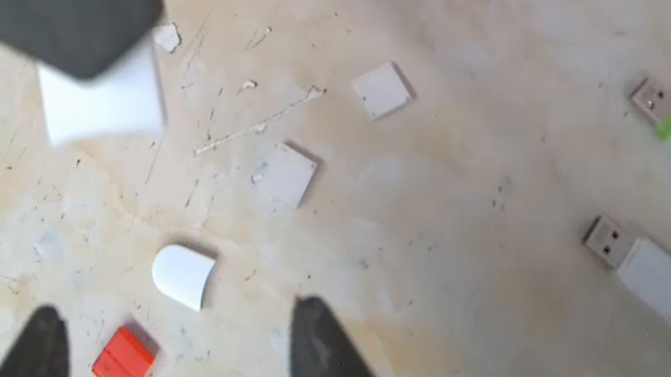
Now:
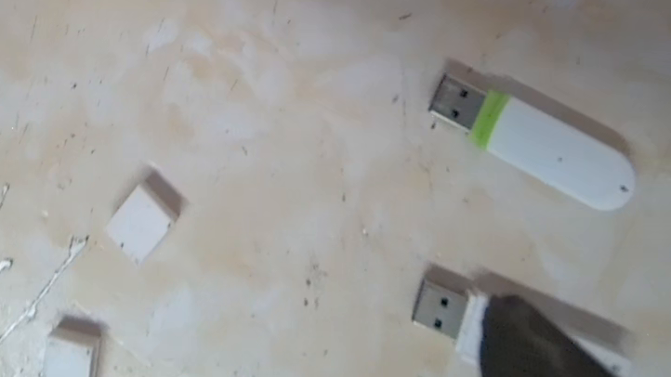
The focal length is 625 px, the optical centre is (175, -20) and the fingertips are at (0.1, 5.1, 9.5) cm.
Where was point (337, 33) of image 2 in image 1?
[565, 24]
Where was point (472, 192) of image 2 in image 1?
[647, 172]
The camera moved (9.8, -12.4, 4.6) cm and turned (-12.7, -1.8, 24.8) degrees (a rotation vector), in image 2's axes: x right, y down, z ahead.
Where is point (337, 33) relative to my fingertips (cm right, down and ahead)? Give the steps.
In image 1: (565, 24)
Lens distortion: small
Without the rotation = (565, 24) rotated by (12.7, 1.8, -24.8) degrees = (559, -295)
Parallax in y = -295 − 33 = -328 px
Pixels from centre = -295 − (-20) = -275 px
Depth = (focal length × move down − pixels from centre × move ahead) / parallax = (625 × (-12.4) − (-275) × 4.6) / (-328) = (-7750 − (-1265)) / (-328) = -6485 / (-328) = 19.8 cm
Right of the camera = (x − centre x) × depth / focal length = (337 − 175) × 19.8 / 625 = 5.1 cm
Down from the camera = (y − centre y) × depth / focal length = (33 − (-20)) × 19.8 / 625 = 1.7 cm
Offset = (right, down, depth) − fingertips = (5.1, 1.7, 19.8) − (0.1, 5.1, 9.5) = (5.0, -3.4, 10.3) cm
Would closing now pinch that exact spot? no
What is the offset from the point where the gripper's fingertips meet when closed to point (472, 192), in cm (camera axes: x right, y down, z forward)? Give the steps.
In image 1: (647, 172)
Lens distortion: small
Without the rotation = (647, 172) rotated by (12.7, 1.8, -24.8) degrees = (683, -185)
Parallax in y = -185 − 192 = -377 px
Pixels from centre = -185 − (-20) = -165 px
Depth = (focal length × move down − pixels from centre × move ahead) / parallax = (625 × (-12.4) − (-165) × 4.6) / (-377) = (-7750 − (-759)) / (-377) = -6991 / (-377) = 18.5 cm
Right of the camera ≈ 8.8 cm
Down from the camera ≈ 5.9 cm
Offset = (right, down, depth) − fingertips = (8.8, 5.9, 18.5) − (0.1, 5.1, 9.5) = (8.7, 0.8, 9.0) cm
Would closing now pinch that exact spot? no
